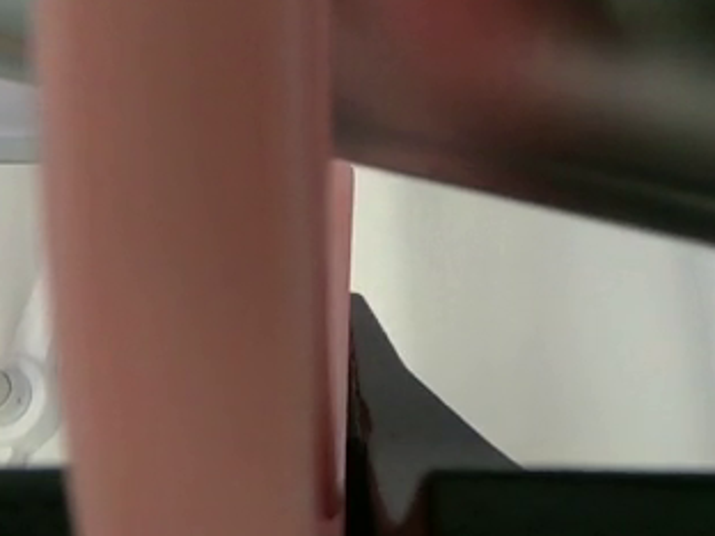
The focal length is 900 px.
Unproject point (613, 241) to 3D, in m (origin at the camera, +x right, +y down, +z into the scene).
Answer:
(0.163, -0.018, 0.582)

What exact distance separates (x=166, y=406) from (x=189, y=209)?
0.035 ft

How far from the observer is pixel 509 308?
57.4 cm

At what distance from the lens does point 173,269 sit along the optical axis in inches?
1.92

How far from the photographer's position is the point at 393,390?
4.00 inches

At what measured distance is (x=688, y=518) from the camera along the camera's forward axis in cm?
3.4

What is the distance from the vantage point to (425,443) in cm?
8.6

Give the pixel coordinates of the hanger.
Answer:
[189, 209]

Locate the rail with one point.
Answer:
(681, 72)

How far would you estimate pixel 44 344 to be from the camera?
0.591 meters

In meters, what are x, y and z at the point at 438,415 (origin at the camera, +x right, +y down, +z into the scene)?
(0.008, 0.015, 0.094)

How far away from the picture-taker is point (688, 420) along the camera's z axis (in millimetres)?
536

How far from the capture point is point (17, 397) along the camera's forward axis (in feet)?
1.830
